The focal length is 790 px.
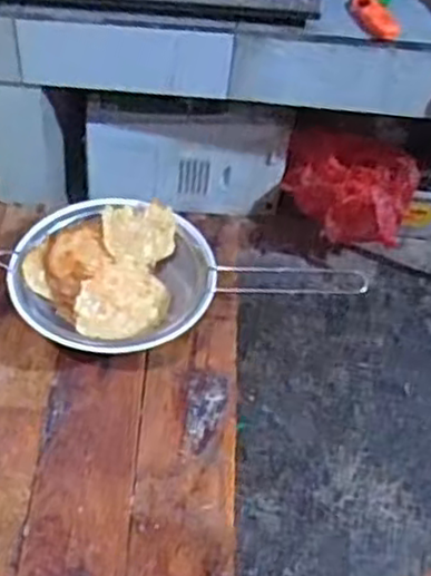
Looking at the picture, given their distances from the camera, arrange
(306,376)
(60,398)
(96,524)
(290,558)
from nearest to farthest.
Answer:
(96,524) → (60,398) → (290,558) → (306,376)

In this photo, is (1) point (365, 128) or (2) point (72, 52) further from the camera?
(1) point (365, 128)

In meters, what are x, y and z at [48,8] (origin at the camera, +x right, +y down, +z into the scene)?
(-0.323, -0.542, 1.498)

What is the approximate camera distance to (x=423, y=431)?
1.694 metres

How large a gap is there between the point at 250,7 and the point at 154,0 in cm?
18.3

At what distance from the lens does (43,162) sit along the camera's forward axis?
1.777m

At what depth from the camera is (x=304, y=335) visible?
5.781ft

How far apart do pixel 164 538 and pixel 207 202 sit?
1.431 metres

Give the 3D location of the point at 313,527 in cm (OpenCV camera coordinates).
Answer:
(17.5, 43.5, 148.4)

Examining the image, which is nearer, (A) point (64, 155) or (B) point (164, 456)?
(B) point (164, 456)

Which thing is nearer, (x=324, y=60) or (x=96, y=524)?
(x=96, y=524)

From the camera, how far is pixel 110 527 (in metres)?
0.650

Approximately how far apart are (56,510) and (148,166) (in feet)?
4.293

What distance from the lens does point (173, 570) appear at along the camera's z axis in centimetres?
63.5

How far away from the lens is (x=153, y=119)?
5.755 ft

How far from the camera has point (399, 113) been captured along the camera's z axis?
5.321 feet

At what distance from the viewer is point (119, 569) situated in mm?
629

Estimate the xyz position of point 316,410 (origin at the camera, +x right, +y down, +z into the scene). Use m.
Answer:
(0.203, 0.249, 1.658)

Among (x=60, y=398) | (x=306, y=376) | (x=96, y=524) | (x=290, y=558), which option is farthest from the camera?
(x=306, y=376)

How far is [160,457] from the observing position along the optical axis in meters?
0.696

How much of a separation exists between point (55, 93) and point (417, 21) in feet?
2.369

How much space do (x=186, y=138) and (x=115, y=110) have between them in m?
0.195

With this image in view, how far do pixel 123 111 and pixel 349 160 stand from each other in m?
0.528
